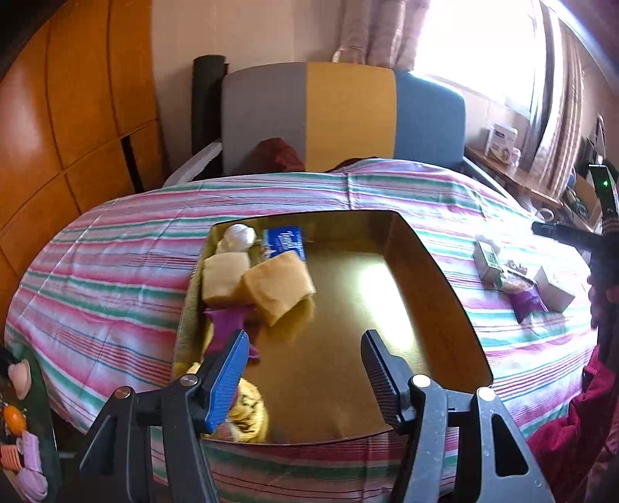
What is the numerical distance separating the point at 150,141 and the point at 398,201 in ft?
4.156

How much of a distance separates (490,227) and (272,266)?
19.76 inches

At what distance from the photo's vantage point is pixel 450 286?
0.712 ft

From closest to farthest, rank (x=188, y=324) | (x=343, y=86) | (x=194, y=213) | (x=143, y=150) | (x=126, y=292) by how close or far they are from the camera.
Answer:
(x=188, y=324) → (x=126, y=292) → (x=194, y=213) → (x=343, y=86) → (x=143, y=150)

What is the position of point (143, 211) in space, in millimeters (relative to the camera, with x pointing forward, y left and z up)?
(457, 383, 137)

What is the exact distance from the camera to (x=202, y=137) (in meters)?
0.927

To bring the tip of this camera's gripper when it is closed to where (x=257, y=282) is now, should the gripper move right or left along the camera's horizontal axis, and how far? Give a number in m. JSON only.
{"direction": "left", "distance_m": 0.047}

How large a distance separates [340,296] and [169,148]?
4.650 feet

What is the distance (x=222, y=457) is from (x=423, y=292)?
0.933 ft

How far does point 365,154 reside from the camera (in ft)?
2.928

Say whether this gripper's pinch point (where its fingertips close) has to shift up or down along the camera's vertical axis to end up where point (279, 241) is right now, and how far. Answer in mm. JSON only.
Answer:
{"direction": "up", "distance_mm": 71}

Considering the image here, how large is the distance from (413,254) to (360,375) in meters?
0.170

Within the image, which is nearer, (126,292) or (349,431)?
(349,431)

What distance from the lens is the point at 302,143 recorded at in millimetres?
888

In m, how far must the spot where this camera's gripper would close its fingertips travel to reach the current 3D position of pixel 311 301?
0.149

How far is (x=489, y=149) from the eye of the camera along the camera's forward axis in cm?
88.5

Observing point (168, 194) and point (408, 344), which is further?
point (168, 194)

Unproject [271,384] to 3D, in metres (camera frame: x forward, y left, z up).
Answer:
(0.207, 0.032, -0.110)

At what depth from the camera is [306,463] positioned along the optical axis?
15.2 cm

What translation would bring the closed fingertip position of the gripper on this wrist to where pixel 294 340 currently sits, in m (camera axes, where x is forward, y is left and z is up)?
(0.113, 0.011, -0.039)

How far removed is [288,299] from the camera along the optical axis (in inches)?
9.06

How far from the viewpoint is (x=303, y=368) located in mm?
220

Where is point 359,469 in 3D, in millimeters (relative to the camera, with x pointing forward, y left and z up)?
(145, -47, -170)

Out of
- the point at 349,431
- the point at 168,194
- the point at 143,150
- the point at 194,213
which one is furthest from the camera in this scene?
the point at 143,150

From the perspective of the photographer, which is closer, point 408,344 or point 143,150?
point 408,344

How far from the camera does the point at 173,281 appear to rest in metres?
0.305

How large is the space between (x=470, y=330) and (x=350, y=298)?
14.5cm
